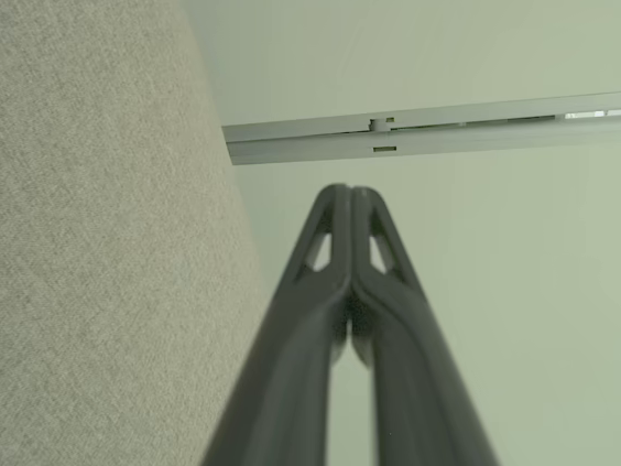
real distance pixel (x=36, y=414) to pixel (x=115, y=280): 2.3 inches
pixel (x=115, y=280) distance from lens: 9.1 inches
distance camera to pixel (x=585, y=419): 43.2 inches
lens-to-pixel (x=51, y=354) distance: 7.8 inches
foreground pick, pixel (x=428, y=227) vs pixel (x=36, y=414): pixel (x=36, y=414)
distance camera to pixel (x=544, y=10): 24.1 inches
